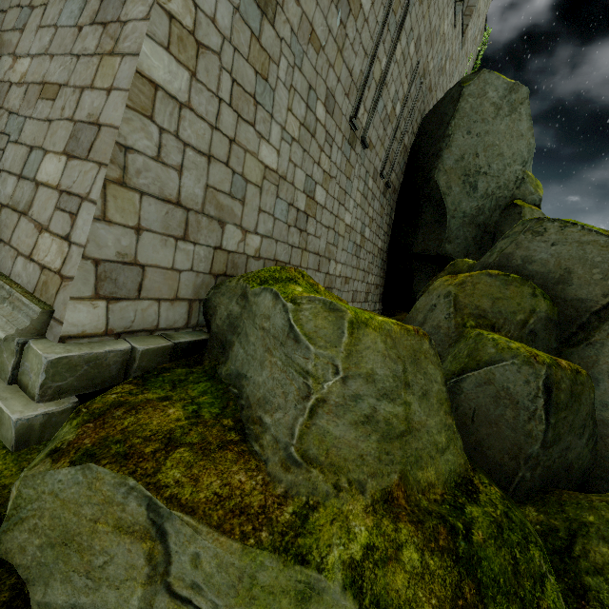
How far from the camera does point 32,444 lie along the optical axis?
2.41 metres

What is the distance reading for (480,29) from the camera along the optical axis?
49.5 ft

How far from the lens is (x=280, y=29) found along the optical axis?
446 cm

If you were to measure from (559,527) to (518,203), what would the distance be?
10567 mm

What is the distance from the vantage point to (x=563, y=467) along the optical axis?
2.97 metres

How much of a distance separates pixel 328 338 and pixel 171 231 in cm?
232

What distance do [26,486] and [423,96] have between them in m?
14.3

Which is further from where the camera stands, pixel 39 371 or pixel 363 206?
pixel 363 206

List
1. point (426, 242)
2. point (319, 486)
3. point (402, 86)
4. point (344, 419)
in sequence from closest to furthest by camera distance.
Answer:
point (319, 486) → point (344, 419) → point (402, 86) → point (426, 242)

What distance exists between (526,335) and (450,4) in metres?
12.6

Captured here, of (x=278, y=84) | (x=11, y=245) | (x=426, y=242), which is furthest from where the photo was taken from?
(x=426, y=242)

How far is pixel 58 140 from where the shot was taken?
313 cm

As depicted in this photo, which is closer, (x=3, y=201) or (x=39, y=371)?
(x=39, y=371)

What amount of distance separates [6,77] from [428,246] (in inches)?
440

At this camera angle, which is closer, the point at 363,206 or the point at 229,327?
the point at 229,327

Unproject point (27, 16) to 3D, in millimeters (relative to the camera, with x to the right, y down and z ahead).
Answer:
(-3567, -3702, 3916)

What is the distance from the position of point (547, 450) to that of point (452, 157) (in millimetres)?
10009

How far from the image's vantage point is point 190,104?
11.0ft

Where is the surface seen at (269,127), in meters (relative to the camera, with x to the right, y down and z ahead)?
(-0.53, -2.69, 4.62)

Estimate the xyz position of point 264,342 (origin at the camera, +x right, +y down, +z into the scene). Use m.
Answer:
(-0.35, 0.33, 2.63)

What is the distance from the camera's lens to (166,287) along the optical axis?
3496mm

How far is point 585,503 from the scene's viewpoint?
2.60m

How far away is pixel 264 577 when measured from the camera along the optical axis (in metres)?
1.46
